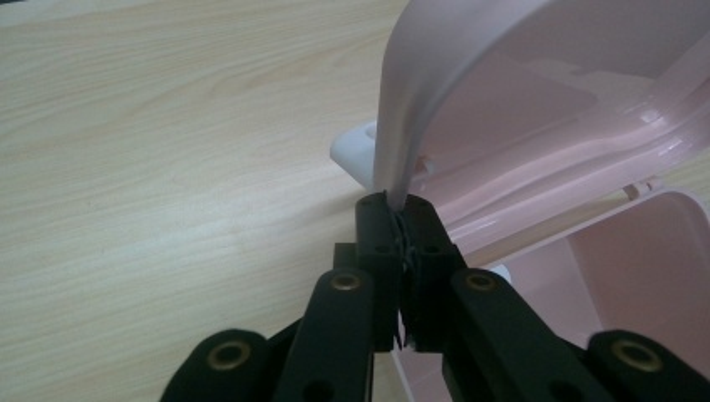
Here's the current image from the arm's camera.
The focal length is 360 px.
What's the 3D distance pixel (300, 97) to pixel (108, 302)?
[A] 5.9 inches [B] 9.1 inches
B

Find the depth of pixel (108, 302).
[A] 5.2 inches [B] 23.9 inches [C] 11.2 inches
C

Determine whether pixel (461, 277) is positioned farther from the camera than pixel (129, 76).
[A] No [B] Yes
A

In the actual world, pixel (148, 215) is how far from pixel (139, 203)?
[A] 0.5 inches [B] 1.0 inches
A

Would you say pixel (139, 203) lies more than 7 inches from where the camera is?
[A] Yes [B] No
A

How far is pixel (178, 258) from me, looking through this camera?
[A] 20.6 inches [B] 11.6 inches [C] 36.5 inches [D] 64.7 inches
B

How far apart, point to point, are pixel (129, 76) and pixel (178, 258)?
[A] 6.3 inches [B] 3.1 inches
A

